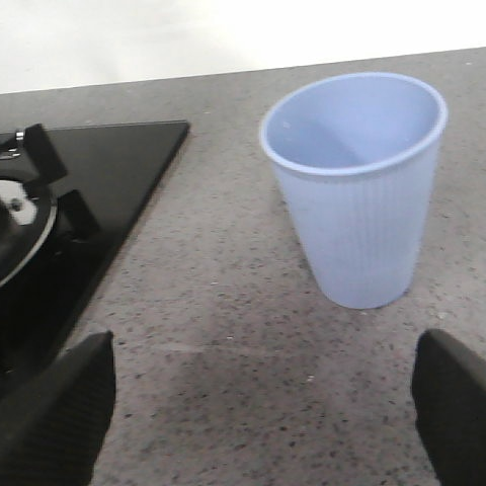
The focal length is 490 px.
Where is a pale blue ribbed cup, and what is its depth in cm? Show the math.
Position in the image: (351, 141)
Edge pixels: (319, 286), (364, 73)
Apparent span = √((364 − 319)² + (286 − 73)²) = 218 px
Real span ≈ 11.5 cm
Distance = focal length × real span ÷ apparent span = 490 × 11.5 ÷ 218 = 25.8 cm
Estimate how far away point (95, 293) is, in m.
0.328
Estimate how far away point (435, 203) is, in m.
0.324
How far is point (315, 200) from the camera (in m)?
0.208
